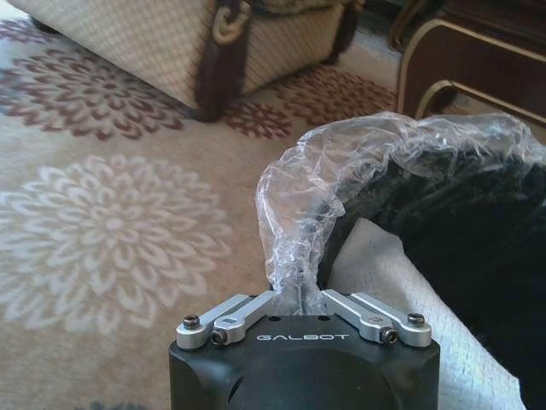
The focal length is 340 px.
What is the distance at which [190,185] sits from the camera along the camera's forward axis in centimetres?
79.2

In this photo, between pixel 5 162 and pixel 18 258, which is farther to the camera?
pixel 5 162

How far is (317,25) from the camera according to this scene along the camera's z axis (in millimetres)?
1232

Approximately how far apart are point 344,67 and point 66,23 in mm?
1110

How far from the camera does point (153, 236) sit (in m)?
0.667

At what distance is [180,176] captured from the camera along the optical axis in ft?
2.655

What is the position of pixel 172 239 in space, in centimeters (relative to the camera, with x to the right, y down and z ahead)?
(-20.4, 6.1, 67.1)

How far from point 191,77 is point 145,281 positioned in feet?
1.781

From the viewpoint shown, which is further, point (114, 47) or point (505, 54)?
point (114, 47)

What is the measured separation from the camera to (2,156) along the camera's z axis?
0.736 m

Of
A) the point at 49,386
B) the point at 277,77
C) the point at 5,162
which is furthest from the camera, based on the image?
the point at 277,77

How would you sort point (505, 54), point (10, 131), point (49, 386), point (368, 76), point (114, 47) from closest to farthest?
point (49, 386) → point (505, 54) → point (10, 131) → point (114, 47) → point (368, 76)

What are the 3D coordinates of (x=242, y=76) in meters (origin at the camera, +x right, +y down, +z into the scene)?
(-0.095, -0.397, 1.001)

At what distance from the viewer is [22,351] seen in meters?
0.476

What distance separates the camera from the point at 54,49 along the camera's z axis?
44.63 inches

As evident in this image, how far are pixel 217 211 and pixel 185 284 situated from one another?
0.644ft

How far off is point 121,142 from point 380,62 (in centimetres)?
142.0

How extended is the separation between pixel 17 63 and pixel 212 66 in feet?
2.174

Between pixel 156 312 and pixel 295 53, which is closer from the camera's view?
pixel 156 312

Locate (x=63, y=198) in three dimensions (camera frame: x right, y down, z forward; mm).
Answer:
(-437, -22, 688)

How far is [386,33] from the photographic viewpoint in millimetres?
2181

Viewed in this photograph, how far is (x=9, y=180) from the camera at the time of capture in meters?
0.694

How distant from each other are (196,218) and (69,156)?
34.8 centimetres
